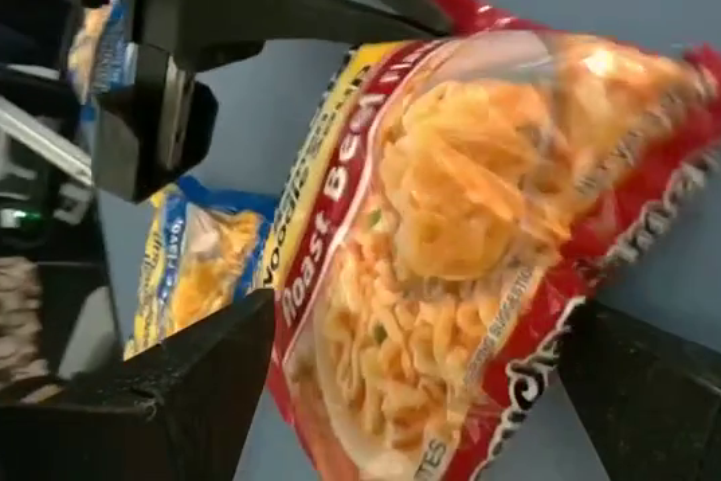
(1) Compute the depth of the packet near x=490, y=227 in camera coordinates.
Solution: roughly 8.0 cm
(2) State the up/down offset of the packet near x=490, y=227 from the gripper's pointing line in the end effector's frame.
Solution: up 2.9 cm
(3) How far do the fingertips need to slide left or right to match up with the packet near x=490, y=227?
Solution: right 1.0 cm
